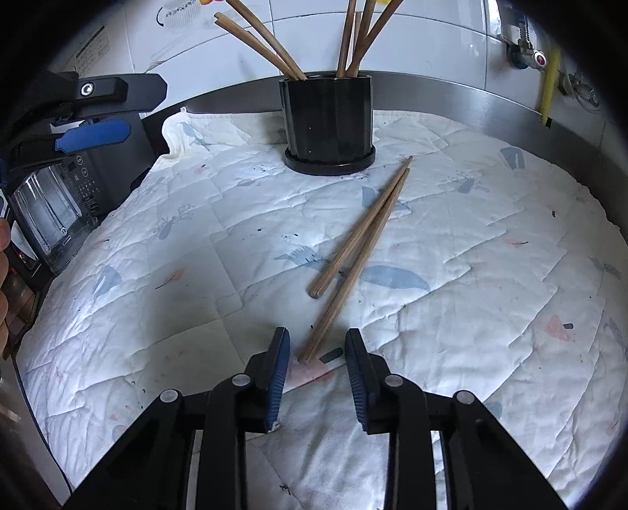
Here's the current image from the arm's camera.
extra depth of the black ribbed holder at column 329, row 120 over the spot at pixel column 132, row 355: 8.4 cm.
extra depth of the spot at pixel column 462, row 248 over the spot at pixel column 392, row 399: 9.5 cm.
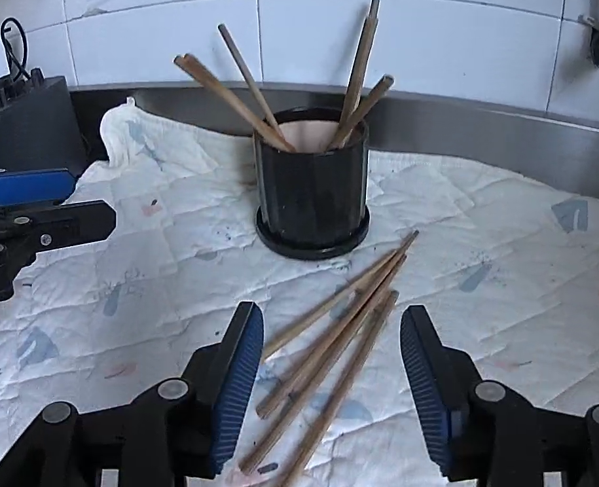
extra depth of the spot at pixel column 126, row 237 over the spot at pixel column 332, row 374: 13.1 cm.
